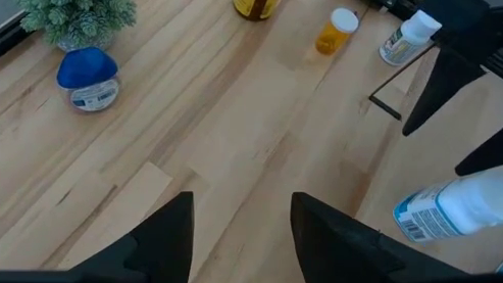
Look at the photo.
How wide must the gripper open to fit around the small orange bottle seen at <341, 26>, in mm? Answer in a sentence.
The small orange bottle seen at <341, 26> is roughly 41 mm across.
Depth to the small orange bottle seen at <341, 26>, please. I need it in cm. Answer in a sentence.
From the viewpoint of this photo, the small orange bottle seen at <341, 26> is 52.0 cm away.
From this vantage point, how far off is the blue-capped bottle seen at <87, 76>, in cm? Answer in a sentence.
From where the picture was taken, the blue-capped bottle seen at <87, 76> is about 37.9 cm away.
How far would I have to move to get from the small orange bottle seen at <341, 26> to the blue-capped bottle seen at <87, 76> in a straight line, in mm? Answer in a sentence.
The 3D distance between the small orange bottle seen at <341, 26> and the blue-capped bottle seen at <87, 76> comes to 391 mm.
